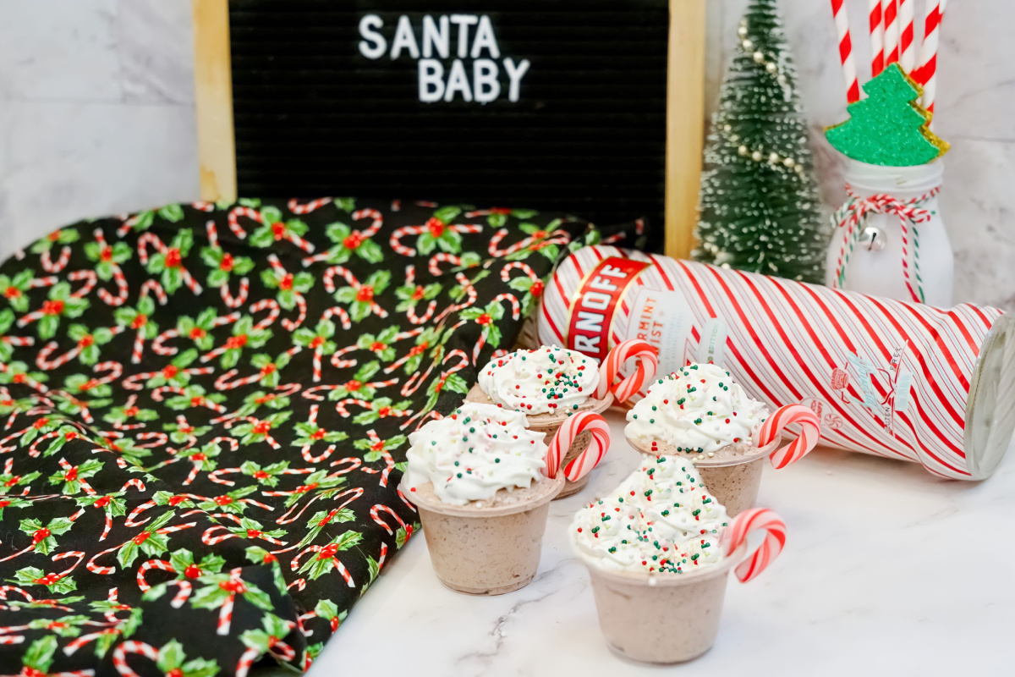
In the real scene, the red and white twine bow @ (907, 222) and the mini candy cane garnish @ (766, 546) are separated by 25.3 centimeters, point to point.
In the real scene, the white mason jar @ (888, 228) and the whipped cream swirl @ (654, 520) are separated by 26.3 centimeters, point to point.
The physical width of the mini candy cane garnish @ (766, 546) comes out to 2.3 centimeters.
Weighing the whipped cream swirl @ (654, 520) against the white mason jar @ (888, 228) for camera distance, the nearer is the whipped cream swirl.
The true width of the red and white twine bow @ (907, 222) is 4.7 centimeters.
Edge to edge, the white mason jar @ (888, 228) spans 7.0 centimeters.
